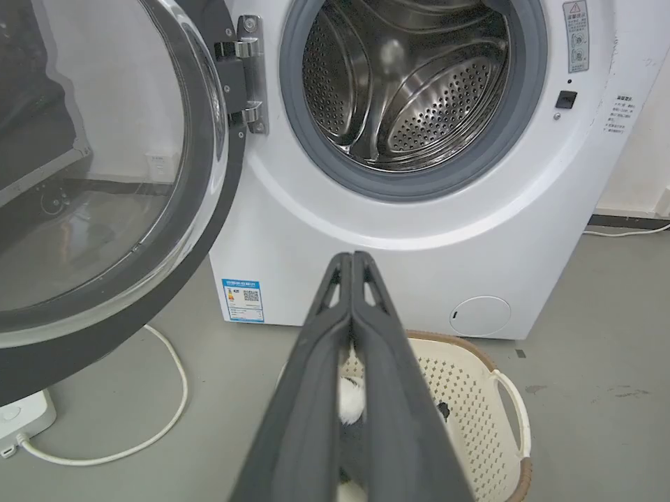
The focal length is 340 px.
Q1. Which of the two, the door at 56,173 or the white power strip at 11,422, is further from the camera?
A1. the white power strip

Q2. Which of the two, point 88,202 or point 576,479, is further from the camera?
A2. point 576,479

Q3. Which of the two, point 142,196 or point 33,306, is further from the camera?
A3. point 142,196

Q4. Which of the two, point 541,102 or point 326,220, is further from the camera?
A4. point 326,220

